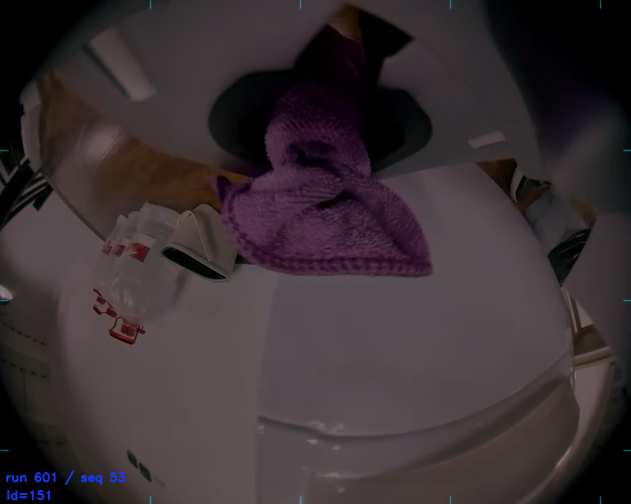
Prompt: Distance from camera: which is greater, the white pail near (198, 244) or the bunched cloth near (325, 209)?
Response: the white pail

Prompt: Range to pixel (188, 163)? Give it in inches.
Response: 11.8 inches

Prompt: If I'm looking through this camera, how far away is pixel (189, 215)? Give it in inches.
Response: 15.7 inches

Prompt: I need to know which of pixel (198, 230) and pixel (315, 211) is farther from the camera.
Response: pixel (198, 230)

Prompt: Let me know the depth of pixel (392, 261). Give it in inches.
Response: 2.4 inches

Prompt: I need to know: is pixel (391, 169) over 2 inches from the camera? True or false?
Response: true

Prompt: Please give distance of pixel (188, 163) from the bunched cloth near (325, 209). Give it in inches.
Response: 19.4 inches

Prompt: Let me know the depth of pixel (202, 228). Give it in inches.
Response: 15.4 inches

